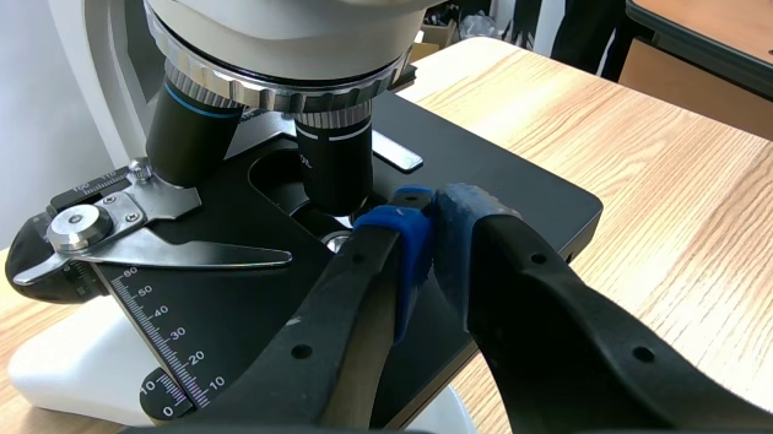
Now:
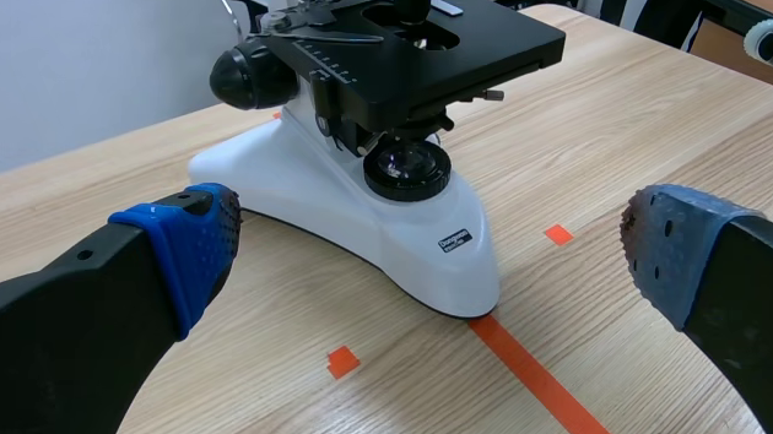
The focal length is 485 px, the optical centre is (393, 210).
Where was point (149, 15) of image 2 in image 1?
[1, 60]
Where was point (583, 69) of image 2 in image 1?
[535, 123]
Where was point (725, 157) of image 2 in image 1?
[722, 237]
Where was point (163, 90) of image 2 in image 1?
[34, 146]
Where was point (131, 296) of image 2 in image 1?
on the gripper
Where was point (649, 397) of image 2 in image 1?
out of view
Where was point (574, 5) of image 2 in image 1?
[487, 14]
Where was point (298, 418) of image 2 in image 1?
out of view
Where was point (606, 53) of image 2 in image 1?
[556, 99]
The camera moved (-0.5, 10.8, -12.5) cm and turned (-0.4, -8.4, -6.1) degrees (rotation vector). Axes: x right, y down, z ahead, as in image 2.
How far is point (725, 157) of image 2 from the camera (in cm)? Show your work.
Same point in image 1: (722, 237)
Lens distortion: small
Without the rotation = (722, 237) rotated by (0.4, 8.4, 6.1) degrees = (832, 280)
Shift in y = 280 - 157 = 123 px
Pixels from centre = 280 - 210 = 70 px
Depth = (focal length * move down - pixels from centre * move ahead) / shift = (485 * 10.8 - 70 * (-12.5)) / 123 = (5238 - (-875)) / 123 = 6113 / 123 = 49.7 cm
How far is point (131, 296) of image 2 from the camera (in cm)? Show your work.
Same point in image 1: it moves with the camera, so can't triangulate
Depth by eye ≈ 8.2 cm
